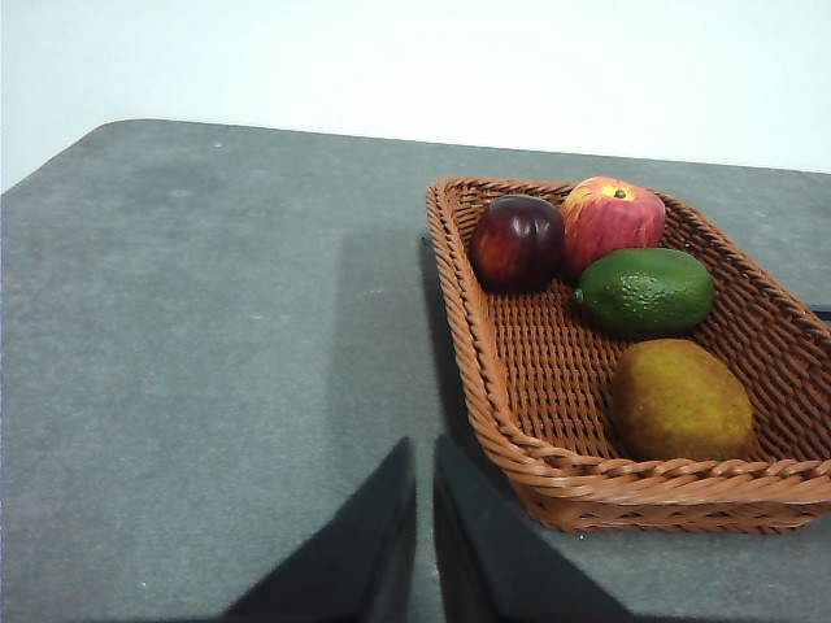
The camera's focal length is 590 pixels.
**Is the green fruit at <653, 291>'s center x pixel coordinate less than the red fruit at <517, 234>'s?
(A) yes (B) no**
(B)

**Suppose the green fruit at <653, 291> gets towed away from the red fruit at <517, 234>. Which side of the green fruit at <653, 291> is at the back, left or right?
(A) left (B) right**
(A)

